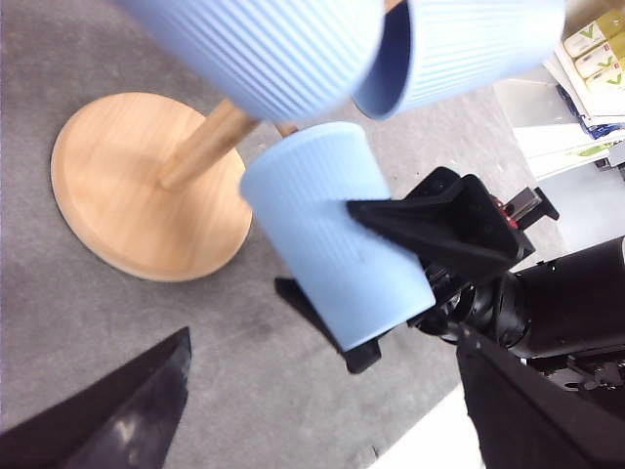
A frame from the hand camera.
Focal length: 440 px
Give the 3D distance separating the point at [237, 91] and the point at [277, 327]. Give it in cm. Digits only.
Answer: 25.1
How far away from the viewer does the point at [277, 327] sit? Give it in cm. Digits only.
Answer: 37.4
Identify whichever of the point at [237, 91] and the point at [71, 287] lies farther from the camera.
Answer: point at [71, 287]
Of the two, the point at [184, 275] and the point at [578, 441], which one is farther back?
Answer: point at [184, 275]
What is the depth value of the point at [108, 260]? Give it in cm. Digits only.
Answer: 29.6
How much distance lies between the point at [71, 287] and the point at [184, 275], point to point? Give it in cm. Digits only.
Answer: 7.1
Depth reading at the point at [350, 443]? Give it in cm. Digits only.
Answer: 37.9
